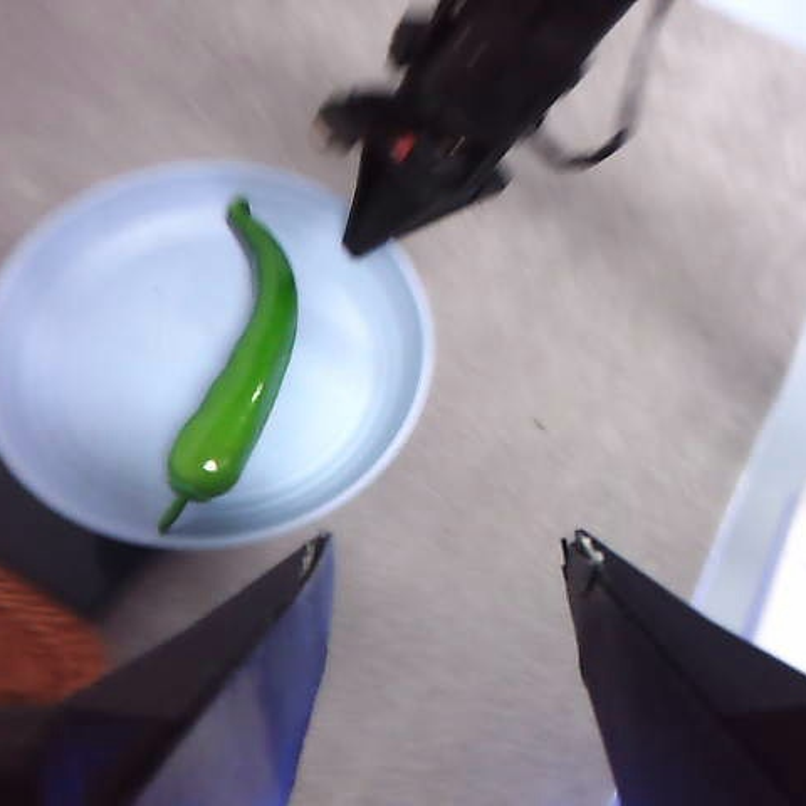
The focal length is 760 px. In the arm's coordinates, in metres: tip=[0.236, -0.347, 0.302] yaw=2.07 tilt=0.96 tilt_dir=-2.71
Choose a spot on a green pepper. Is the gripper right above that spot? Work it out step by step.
Green pepper: at (217, 437)
Spot straight below the gripper: (395, 796)
Error right in the image ~ -0.094 m
Error up in the image ~ 0.143 m
Image right, in the arm's axes = (cos(yaw), sin(yaw)) = (cos(2.07), sin(2.07)) = (-0.479, 0.878)
Image up, in the arm's axes = (-sin(yaw), cos(yaw)) = (-0.878, -0.479)
Move = error right * image right + error up * image up = -0.094 * (-0.479, 0.878) + 0.143 * (-0.878, -0.479) = (-0.081, -0.151) m
New position = tip + move = (0.236, -0.347) + (-0.081, -0.151) = (0.155, -0.498) m
Length of the move = sqrt((-0.081)**2 + (-0.151)**2) = 0.171 m
Lined up (within 0.02 m)? 0.171 >= 0.02, so no
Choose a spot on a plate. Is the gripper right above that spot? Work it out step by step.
Plate: at (113, 318)
Spot straight below the gripper: (395, 796)
Error right in the image ~ -0.168 m
Error up in the image ~ 0.229 m
Image right, in the arm's axes = (cos(yaw), sin(yaw)) = (cos(2.07), sin(2.07)) = (-0.479, 0.878)
Image up, in the arm's axes = (-sin(yaw), cos(yaw)) = (-0.878, -0.479)
Move = error right * image right + error up * image up = -0.168 * (-0.479, 0.878) + 0.229 * (-0.878, -0.479) = (-0.121, -0.257) m
New position = tip + move = (0.236, -0.347) + (-0.121, -0.257) = (0.115, -0.604) m
Length of the move = sqrt((-0.121)**2 + (-0.257)**2) = 0.284 m
Lined up (within 0.02 m)? 0.284 >= 0.02, so no
